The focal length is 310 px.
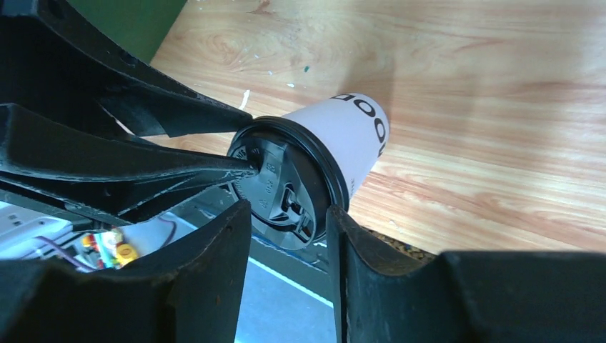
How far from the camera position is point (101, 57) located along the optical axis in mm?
136

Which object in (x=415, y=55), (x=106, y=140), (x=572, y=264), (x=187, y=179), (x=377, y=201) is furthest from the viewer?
(x=377, y=201)

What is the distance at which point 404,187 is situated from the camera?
0.891ft

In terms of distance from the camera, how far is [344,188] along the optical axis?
17.0 centimetres

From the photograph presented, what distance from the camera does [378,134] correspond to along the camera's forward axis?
23.1cm

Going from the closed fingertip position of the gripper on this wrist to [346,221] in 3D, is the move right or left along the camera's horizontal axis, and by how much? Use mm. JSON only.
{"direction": "right", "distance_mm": 23}

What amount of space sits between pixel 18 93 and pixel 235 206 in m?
0.09

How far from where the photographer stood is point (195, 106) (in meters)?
0.17

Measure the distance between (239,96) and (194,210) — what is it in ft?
0.89

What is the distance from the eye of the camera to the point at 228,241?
0.10 metres

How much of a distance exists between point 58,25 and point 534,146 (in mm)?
266

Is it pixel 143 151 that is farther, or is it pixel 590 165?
pixel 590 165

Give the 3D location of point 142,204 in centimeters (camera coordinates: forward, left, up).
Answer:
(17.8, 9.2, -2.0)

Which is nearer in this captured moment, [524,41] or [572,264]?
[572,264]

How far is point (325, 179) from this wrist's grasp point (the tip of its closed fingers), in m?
0.03

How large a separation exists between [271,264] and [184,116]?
0.33m

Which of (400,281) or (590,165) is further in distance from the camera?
(590,165)

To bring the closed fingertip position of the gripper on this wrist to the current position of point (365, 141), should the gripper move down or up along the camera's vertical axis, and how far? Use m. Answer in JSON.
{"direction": "up", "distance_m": 0.037}

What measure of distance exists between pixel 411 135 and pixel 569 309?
22.8cm

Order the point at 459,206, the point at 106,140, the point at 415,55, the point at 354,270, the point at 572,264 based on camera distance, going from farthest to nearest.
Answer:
the point at 459,206 → the point at 415,55 → the point at 106,140 → the point at 354,270 → the point at 572,264

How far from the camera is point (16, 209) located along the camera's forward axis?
0.41 metres

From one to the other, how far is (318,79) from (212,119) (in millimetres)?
121

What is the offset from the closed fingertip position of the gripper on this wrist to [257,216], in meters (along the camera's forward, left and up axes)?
(0.055, 0.022, -0.013)

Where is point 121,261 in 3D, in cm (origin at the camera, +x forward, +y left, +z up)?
(87.9, 51.5, -26.6)

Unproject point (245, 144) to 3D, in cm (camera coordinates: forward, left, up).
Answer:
(18.8, 3.3, 1.5)

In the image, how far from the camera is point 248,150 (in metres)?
0.19

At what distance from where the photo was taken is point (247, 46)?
0.991 ft
